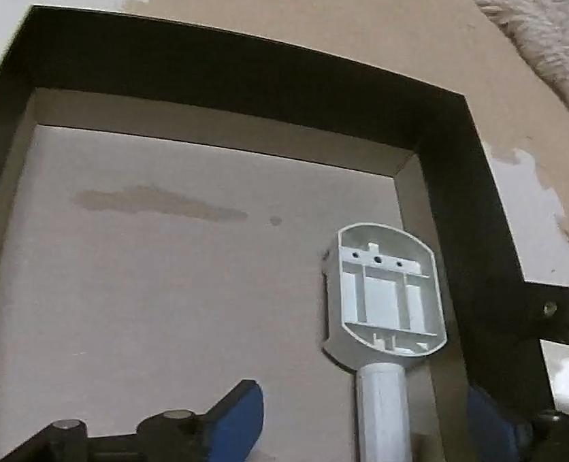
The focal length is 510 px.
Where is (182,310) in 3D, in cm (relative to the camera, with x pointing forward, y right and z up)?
(19.8, -4.1, -3.1)

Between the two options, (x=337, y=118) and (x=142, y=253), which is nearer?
(x=142, y=253)

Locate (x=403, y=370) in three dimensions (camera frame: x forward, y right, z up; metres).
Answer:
(0.194, 0.047, -0.056)

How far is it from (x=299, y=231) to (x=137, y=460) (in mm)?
157

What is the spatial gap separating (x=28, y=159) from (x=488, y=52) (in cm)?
38.1

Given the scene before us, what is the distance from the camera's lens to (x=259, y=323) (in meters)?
0.206

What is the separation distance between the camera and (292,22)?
330mm

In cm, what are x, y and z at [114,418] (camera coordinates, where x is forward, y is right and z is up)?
(16.7, -6.3, -6.6)

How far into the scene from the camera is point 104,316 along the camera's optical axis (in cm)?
18.6

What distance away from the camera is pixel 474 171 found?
8.29 inches

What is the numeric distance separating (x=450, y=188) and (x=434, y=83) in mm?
157

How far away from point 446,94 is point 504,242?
0.247 ft

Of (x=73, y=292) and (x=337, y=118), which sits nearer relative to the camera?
(x=73, y=292)

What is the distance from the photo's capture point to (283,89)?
0.216 meters

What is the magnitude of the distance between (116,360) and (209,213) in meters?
0.078

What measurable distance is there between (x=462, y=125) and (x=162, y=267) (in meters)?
0.147

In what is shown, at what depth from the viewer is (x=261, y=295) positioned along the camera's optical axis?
0.698ft

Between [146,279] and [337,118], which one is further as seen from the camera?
[337,118]

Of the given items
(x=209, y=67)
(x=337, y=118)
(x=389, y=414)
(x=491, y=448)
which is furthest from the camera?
(x=337, y=118)

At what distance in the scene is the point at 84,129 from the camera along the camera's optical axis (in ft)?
0.736

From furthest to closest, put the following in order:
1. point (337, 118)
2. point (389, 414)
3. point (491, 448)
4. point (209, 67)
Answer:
1. point (337, 118)
2. point (209, 67)
3. point (389, 414)
4. point (491, 448)

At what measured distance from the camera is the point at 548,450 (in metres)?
0.076

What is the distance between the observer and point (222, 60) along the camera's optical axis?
201 mm
